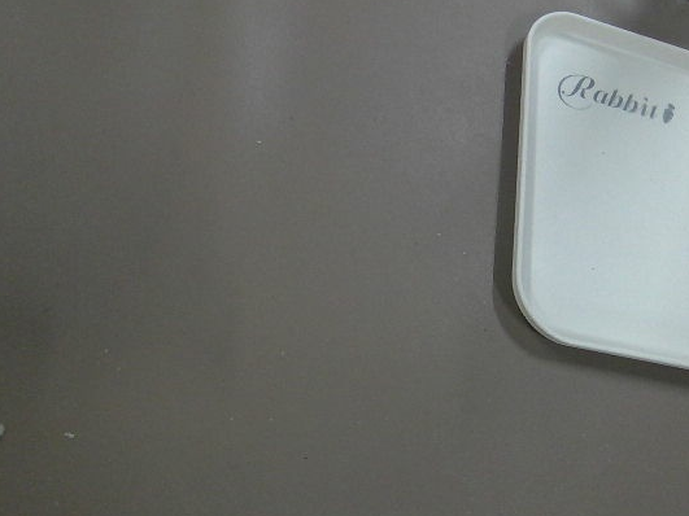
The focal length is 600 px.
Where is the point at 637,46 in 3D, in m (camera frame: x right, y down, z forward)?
(0.196, -0.142, 0.406)

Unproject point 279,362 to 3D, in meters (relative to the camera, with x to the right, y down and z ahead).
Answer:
(-0.031, 0.050, 0.288)

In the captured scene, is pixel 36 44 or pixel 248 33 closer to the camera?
pixel 36 44

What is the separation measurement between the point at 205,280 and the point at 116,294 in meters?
0.04

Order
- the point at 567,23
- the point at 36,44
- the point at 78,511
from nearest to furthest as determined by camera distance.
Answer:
the point at 78,511 → the point at 36,44 → the point at 567,23

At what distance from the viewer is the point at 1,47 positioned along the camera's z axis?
1.002 ft

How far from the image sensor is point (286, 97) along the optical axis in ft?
1.10

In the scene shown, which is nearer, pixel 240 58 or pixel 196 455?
pixel 196 455

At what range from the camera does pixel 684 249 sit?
1.203ft

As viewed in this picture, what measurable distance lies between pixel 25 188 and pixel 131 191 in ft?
0.15

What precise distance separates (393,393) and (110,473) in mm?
133

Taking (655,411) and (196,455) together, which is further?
(655,411)

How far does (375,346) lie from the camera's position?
11.87 inches

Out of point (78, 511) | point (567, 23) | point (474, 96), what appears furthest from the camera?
point (567, 23)

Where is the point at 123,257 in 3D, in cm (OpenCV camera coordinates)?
(-10.4, 0.0, 28.6)

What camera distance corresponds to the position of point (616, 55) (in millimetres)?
403

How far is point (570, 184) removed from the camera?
1.184 feet

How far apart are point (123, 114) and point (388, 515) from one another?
9.28 inches

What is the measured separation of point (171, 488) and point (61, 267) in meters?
0.11

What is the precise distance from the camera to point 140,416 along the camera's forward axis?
265mm

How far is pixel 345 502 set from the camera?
274 millimetres

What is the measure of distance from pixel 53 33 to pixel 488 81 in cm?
24.5

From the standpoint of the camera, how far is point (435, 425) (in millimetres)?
296
